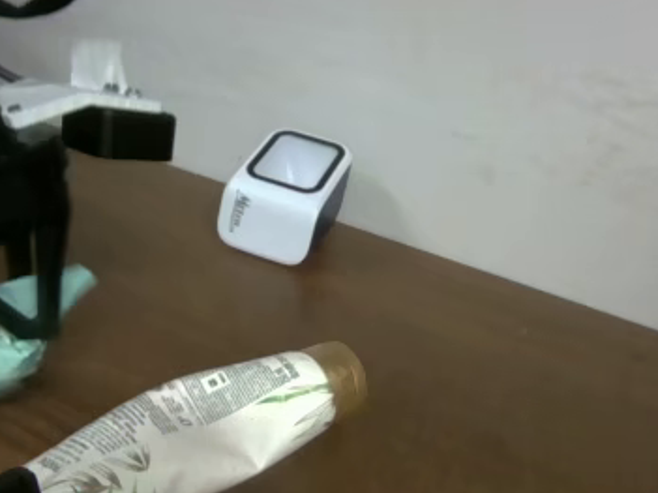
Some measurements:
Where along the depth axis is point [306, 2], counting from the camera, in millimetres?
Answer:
Seen from the camera, point [306, 2] lies at a depth of 609 millimetres.
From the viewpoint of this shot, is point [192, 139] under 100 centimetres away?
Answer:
Yes.
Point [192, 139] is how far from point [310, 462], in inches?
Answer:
Measured in 3D, the distance from point [310, 462] to point [192, 139] is 18.5 inches.
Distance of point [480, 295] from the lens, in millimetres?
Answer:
In this image, the depth of point [480, 295] is roughly 579 millimetres.
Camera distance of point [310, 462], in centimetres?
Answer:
The range from the camera to point [310, 462] is 34.0 centimetres.
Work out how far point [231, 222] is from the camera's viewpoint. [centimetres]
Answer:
The estimated depth of point [231, 222] from the camera is 55.8 centimetres.
